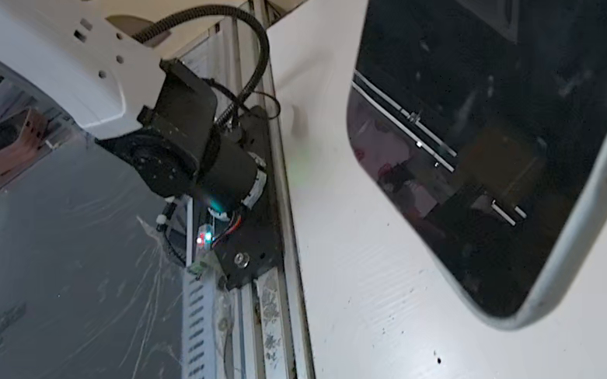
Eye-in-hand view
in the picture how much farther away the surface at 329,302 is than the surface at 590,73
37.5 cm
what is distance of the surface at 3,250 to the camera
83.8 cm
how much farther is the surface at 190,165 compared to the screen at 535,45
39.8 cm
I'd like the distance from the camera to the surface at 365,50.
13.0 cm
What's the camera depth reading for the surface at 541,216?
8.6 cm
